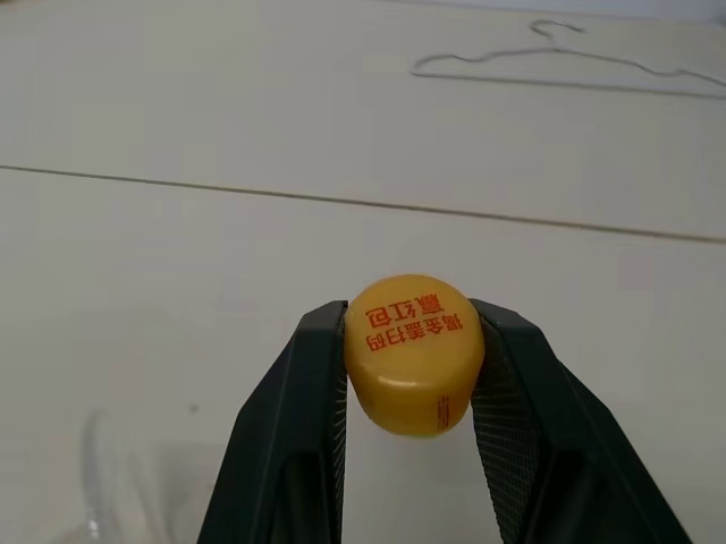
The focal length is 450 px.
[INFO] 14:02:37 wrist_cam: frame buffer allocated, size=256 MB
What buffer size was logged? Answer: 256 MB
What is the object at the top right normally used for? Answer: Hanging up clothes
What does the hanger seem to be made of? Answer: It seems to be made of bent metal wire.
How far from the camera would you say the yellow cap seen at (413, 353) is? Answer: Around 3.0 inches
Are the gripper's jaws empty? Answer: No, they are holding something yellow.
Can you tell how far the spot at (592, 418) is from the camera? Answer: Around 2.4 inches
